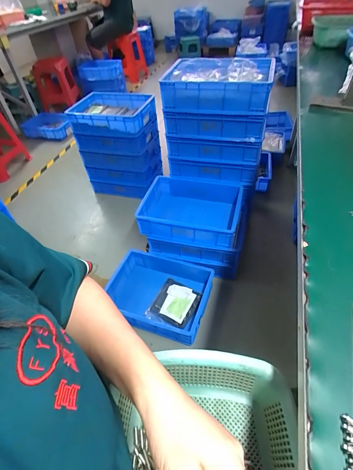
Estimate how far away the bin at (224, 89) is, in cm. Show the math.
Opposite edges: (159, 83), (272, 86)
True span ~ 43.9 cm
Span in the image = sqrt((272 - 159)**2 + (86 - 83)**2) = 113 px
Focal length ~ 270 px
Depth = focal length * true span / span in the image = 270 * 43.9 / 113 = 104.9 cm
